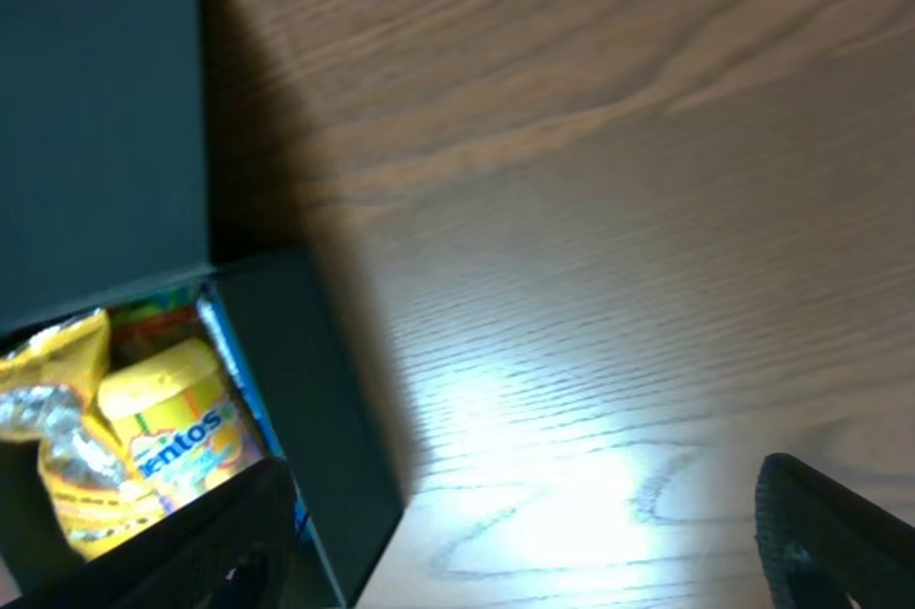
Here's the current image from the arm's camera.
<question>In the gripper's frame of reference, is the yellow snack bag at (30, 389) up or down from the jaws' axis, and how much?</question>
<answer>0.089 meters down</answer>
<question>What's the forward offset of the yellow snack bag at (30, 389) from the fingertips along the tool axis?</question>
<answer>0.162 meters</answer>
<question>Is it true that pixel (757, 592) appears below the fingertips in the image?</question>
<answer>yes</answer>
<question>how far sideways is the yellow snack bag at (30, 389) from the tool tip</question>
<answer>0.246 meters to the left</answer>
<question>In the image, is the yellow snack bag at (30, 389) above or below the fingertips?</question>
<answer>above</answer>
